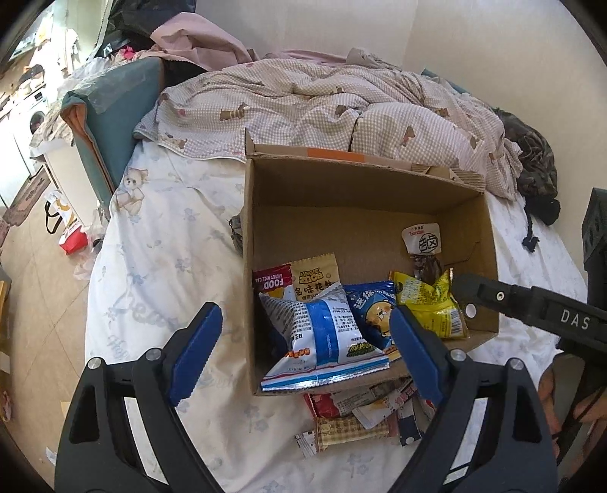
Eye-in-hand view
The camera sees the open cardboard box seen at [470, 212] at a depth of 10 inches.
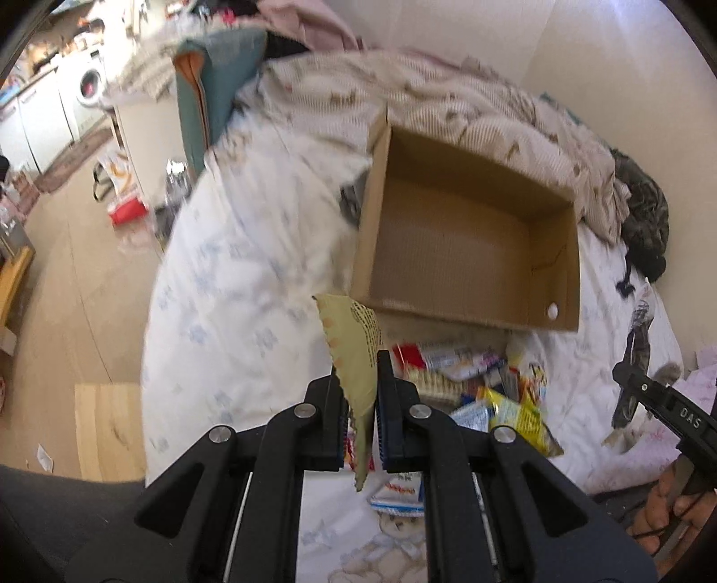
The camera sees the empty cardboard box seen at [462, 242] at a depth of 14 inches.
